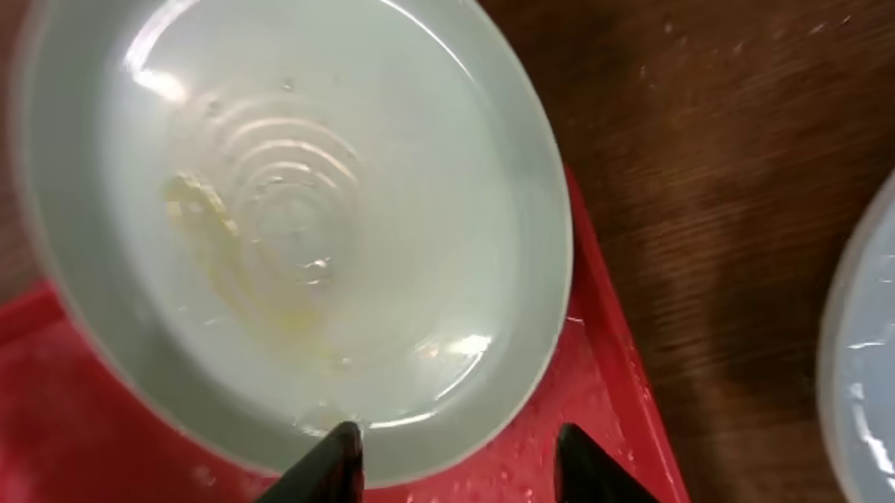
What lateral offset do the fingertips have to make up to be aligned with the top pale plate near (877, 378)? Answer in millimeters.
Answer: Right 121 millimeters
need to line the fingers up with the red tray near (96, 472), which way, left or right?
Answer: Left
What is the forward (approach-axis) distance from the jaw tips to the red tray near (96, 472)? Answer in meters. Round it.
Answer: 0.11 meters
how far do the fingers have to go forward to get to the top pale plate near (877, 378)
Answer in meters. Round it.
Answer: 0.04 meters
